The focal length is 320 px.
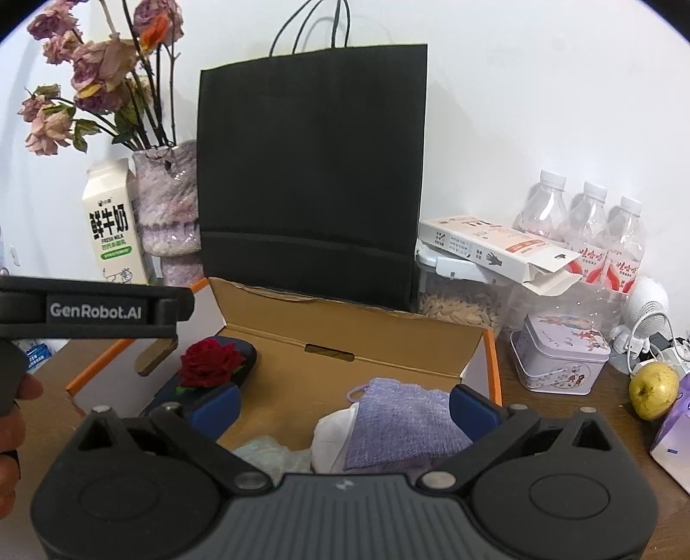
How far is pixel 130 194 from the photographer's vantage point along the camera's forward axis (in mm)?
334

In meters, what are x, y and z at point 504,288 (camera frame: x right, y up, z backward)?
(0.157, 0.022, -0.291)

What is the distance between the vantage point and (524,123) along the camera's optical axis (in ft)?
0.94

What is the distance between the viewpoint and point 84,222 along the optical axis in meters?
0.56

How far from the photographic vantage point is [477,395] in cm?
11.5

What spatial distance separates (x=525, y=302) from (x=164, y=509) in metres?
0.39

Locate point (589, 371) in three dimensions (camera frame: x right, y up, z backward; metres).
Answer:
(0.272, -0.068, -0.277)

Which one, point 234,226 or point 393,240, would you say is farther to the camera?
point 234,226

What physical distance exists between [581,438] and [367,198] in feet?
0.84

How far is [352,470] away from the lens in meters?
0.17

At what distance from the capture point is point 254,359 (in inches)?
12.55

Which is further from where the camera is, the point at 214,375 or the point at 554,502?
the point at 214,375

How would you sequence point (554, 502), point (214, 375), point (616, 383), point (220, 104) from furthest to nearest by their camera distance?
point (616, 383) > point (220, 104) > point (214, 375) > point (554, 502)

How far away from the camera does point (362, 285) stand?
1.062 ft

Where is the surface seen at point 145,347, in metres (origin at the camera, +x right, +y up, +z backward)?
(-0.202, -0.037, -0.276)

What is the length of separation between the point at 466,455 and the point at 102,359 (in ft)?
0.97

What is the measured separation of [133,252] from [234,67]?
0.28 metres

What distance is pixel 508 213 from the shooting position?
35.1 centimetres

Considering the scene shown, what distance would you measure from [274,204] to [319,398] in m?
0.20

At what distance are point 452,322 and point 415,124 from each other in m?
0.19

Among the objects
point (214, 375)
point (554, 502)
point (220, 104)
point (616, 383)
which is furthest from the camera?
point (616, 383)

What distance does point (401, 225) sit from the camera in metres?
0.28

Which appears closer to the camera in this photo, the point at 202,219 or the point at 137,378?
the point at 137,378
